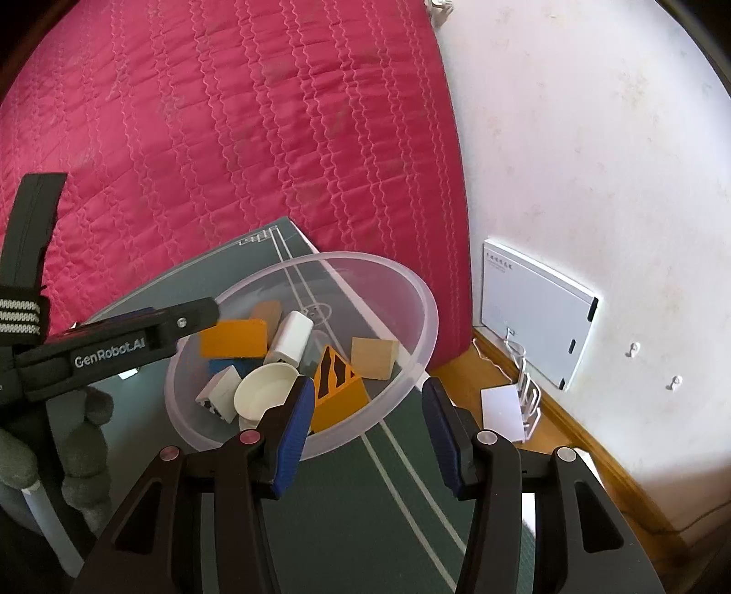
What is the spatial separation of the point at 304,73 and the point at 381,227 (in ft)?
1.369

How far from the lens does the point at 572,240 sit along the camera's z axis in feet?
1.614

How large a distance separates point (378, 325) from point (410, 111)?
0.598 metres

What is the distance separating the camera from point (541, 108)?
39.0 centimetres

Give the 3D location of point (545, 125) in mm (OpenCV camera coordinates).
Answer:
(376, -387, 408)

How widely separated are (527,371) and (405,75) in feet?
2.986

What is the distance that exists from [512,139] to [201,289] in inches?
28.12

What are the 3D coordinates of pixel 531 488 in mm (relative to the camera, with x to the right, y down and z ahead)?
(49, 53, 61)

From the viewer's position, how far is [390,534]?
106mm

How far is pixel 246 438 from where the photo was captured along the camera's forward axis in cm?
7.2

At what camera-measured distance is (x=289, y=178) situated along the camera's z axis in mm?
544

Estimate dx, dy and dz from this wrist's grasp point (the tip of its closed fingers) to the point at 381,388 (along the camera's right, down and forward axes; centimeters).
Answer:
(0.9, 1.6, 5.6)

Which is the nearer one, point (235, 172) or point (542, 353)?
point (235, 172)

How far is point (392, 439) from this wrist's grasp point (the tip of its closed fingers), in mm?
47

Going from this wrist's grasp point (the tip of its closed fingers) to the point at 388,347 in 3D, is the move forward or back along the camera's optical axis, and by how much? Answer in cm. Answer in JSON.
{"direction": "forward", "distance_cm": 6.1}

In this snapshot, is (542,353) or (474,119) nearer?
(474,119)

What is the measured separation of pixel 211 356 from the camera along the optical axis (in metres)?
0.198

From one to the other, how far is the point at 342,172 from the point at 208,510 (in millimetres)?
631

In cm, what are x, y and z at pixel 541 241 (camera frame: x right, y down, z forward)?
(42.8, -16.6, 58.2)

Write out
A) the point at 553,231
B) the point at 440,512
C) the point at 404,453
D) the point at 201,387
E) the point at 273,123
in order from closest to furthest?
the point at 440,512 < the point at 404,453 < the point at 201,387 < the point at 273,123 < the point at 553,231

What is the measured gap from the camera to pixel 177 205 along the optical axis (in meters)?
0.469

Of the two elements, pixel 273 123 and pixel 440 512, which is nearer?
pixel 440 512

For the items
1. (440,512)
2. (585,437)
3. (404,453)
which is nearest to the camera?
(440,512)

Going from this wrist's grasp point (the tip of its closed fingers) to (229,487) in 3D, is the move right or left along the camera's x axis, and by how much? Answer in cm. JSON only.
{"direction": "left", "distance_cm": 3.4}

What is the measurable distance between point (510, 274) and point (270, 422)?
2.566 feet

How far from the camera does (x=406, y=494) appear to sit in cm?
12.3

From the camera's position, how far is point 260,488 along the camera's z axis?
0.061 meters
